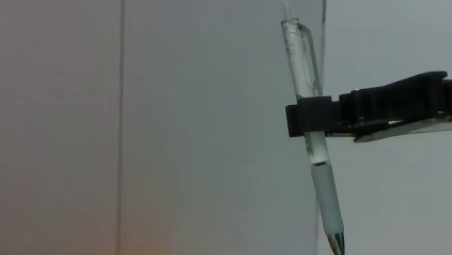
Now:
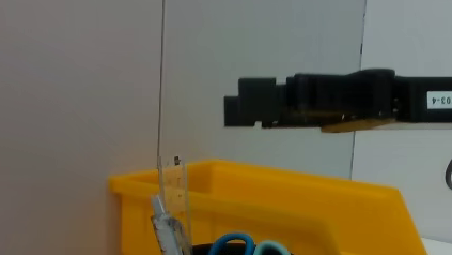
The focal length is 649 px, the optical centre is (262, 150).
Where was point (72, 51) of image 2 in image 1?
[29, 162]
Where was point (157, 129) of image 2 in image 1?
[118, 232]
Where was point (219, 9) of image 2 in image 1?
[180, 107]
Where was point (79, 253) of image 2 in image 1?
out of view
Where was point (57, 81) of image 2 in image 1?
[13, 193]
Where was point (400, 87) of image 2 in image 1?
moved
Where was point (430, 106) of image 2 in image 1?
moved
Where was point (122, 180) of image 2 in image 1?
out of view
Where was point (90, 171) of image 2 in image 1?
out of view
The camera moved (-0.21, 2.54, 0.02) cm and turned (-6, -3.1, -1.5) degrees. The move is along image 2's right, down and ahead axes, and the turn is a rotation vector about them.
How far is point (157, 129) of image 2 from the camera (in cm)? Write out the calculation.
Match in image 1: (118, 232)
Lens distortion: small
With the camera's turn undone = (118, 232) rotated by (6, 3.1, 1.5) degrees = (154, 160)
Disparity in y = 160 − 129 = 31 px
Pixels from centre = 160 − 150 = 10 px
Depth = (focal length × move down − pixels from centre × move ahead) / disparity = (649 × 2.54 − 10 × 0.02) / 31 = (1648.46 − 0.2) / 31 = 1648.26 / 31 = 53.2 cm
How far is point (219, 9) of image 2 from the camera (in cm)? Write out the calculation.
Match in image 1: (180, 107)
Lens distortion: small
With the camera's turn undone = (180, 107) rotated by (6, 3.1, 1.5) degrees = (217, 37)
Disparity in y = 37 − 9 = 28 px
Pixels from centre = 37 − 150 = -113 px
Depth = (focal length × move down − pixels from centre × move ahead) / disparity = (649 × 2.54 − (-113) × 0.02) / 28 = (1648.46 − (-2.26)) / 28 = 1650.72 / 28 = 59.0 cm
